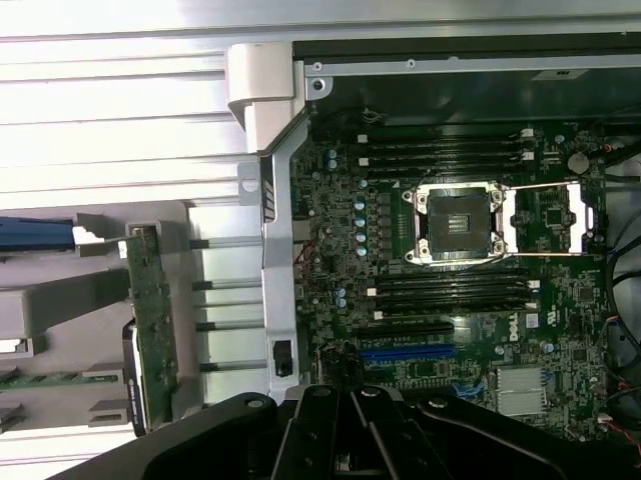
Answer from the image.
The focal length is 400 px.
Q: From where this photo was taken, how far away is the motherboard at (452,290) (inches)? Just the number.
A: 14.3
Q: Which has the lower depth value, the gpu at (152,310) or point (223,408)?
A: point (223,408)
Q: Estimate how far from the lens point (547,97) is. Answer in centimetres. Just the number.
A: 28.2
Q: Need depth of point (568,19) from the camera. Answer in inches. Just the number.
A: 14.5
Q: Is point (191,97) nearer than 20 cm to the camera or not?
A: nope
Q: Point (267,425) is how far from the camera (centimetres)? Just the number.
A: 9.8
